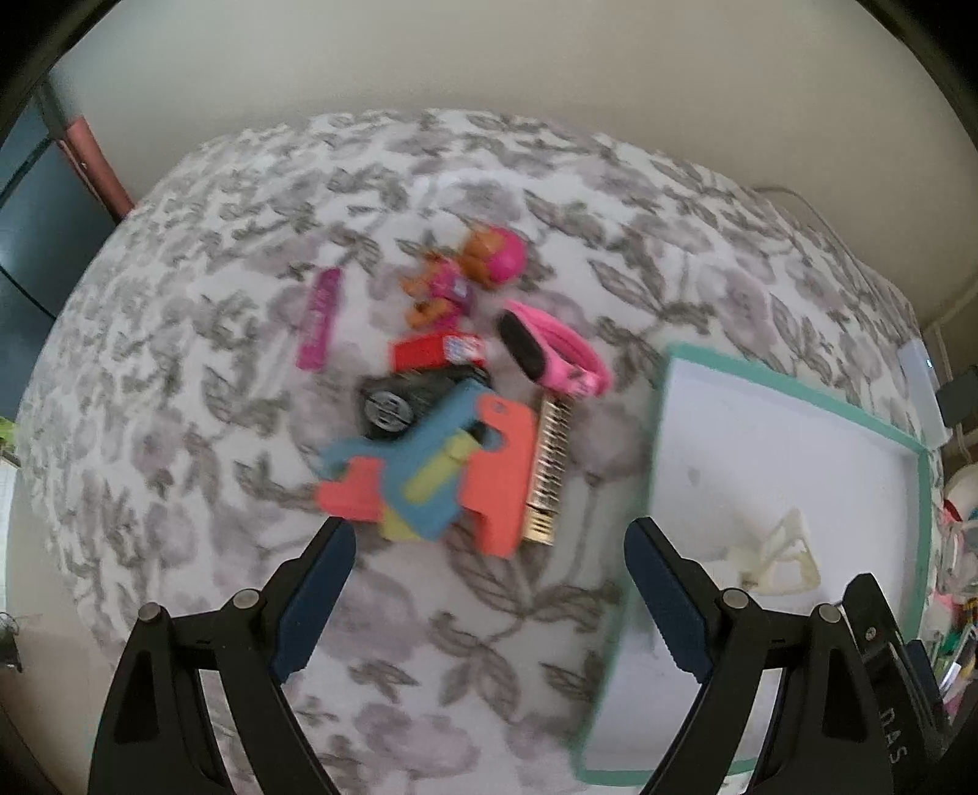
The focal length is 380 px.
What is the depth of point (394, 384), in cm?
18.1
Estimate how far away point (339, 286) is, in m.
0.245
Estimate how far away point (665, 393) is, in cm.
17.2
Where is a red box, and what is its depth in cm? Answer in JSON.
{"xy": [428, 352], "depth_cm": 20.0}
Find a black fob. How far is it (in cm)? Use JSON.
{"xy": [392, 404], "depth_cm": 17.7}
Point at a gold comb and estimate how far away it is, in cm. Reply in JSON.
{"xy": [551, 471], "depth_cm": 17.6}
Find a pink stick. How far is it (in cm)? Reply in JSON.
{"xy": [321, 318], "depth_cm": 22.5}
